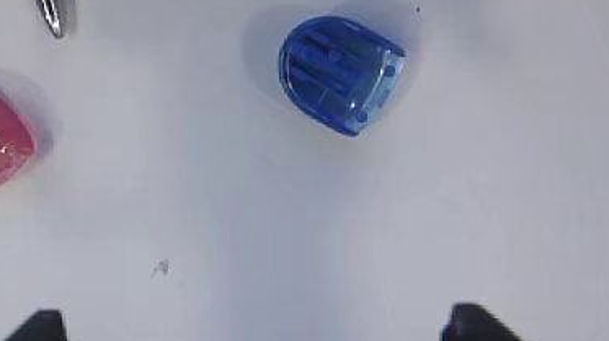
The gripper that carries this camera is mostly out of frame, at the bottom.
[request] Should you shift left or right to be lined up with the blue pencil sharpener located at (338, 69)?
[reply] right
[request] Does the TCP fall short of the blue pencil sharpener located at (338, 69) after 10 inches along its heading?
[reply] no
